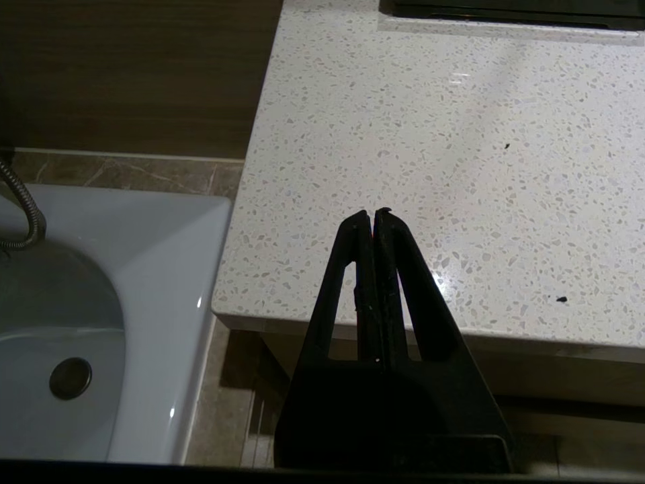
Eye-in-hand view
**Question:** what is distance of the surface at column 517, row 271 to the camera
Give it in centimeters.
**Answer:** 26.7 cm

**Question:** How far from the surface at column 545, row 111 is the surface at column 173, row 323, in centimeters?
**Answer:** 42.2 cm

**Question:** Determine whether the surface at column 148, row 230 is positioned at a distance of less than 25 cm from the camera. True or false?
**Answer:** False

